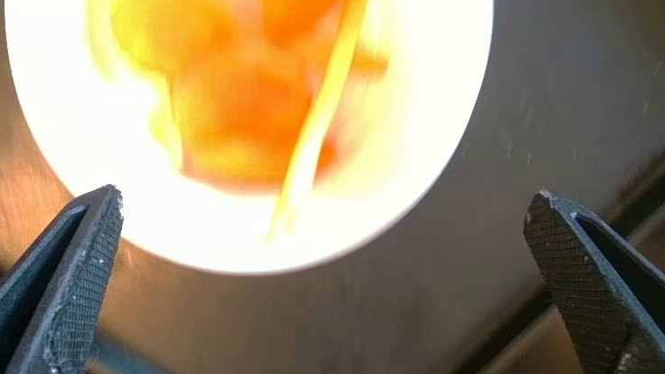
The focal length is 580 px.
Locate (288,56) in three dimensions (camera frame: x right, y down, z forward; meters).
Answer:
(-0.014, -0.039, 0.176)

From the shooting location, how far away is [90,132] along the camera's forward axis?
163 millimetres

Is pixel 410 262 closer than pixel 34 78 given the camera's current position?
No

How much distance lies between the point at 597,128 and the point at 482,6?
0.275 feet

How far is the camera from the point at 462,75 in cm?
17.2

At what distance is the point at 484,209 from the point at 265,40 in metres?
0.10

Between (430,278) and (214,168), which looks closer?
(214,168)

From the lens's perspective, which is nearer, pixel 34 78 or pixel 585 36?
pixel 34 78

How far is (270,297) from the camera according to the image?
0.714ft

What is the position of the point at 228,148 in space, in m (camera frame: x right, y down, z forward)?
(-0.033, -0.012, 0.180)

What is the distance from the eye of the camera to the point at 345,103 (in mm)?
186

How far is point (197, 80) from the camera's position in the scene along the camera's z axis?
173 millimetres

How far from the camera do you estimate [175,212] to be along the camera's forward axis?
169 millimetres

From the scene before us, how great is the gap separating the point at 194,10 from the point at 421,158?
0.08 m

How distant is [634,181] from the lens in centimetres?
22.8

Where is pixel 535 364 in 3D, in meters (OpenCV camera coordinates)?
(0.084, 0.074, 0.244)

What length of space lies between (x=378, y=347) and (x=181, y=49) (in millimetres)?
136

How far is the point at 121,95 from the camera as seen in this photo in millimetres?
172

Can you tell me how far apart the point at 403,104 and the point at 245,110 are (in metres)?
0.05

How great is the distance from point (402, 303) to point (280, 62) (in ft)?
0.35

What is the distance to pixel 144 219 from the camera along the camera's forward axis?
0.16 meters
